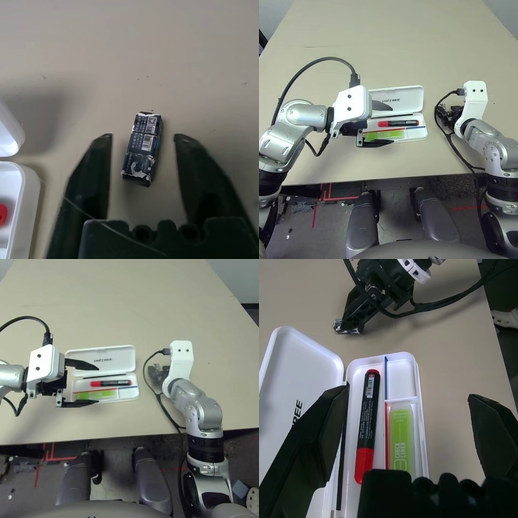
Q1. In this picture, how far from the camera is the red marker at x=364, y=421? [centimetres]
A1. Roughly 21.9 centimeters.

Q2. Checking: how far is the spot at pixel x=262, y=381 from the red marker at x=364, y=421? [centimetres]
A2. Roughly 9.8 centimeters.

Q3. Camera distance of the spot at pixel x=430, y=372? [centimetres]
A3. Roughly 24.7 centimeters.

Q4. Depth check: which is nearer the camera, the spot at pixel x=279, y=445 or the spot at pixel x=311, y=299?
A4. The spot at pixel x=279, y=445.

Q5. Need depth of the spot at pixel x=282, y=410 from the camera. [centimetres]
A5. Roughly 18.7 centimeters.

